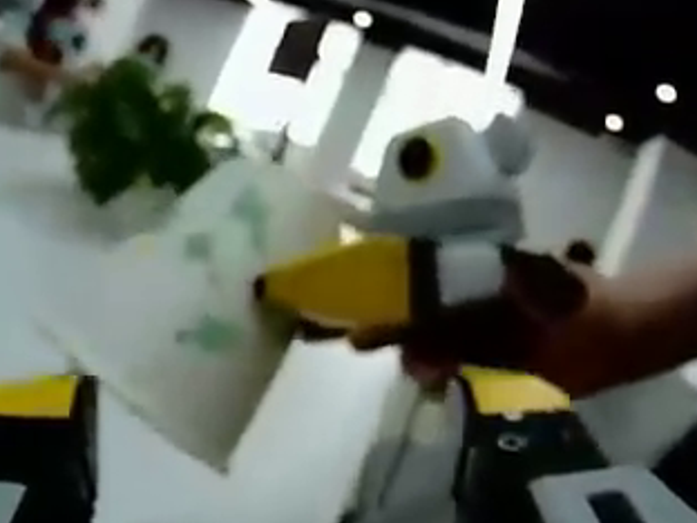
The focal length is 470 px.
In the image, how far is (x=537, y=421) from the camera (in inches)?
3.62

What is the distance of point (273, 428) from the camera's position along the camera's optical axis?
51.3cm

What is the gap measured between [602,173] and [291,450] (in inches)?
222.21

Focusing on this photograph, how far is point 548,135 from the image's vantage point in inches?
203.09

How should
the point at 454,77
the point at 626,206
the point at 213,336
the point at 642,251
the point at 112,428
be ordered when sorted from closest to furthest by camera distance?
the point at 213,336 < the point at 112,428 < the point at 642,251 < the point at 626,206 < the point at 454,77

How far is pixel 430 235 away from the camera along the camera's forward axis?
243 mm

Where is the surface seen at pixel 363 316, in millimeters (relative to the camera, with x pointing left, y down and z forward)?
(-5, 16, 140)

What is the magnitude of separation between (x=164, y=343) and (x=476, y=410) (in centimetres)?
7.2

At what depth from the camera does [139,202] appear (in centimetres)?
79.0

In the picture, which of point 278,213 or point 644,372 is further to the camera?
point 644,372

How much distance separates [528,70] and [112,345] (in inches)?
220.81

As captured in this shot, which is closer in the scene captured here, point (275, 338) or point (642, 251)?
point (275, 338)

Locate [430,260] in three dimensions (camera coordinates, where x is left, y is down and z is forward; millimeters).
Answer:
(-28, 0, 162)

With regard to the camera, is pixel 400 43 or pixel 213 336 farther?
pixel 400 43

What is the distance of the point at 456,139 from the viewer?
0.770ft

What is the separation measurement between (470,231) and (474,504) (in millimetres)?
173

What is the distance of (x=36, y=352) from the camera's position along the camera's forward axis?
0.404 metres

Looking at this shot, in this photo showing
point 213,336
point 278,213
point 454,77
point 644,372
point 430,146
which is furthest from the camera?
point 454,77

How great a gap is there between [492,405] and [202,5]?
22.555ft

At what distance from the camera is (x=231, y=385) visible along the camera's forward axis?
0.375 feet

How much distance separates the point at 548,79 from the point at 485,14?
1.426 meters

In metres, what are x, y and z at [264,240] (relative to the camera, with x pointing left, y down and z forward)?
(0.023, -0.006, 0.130)

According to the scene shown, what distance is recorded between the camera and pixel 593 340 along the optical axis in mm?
250
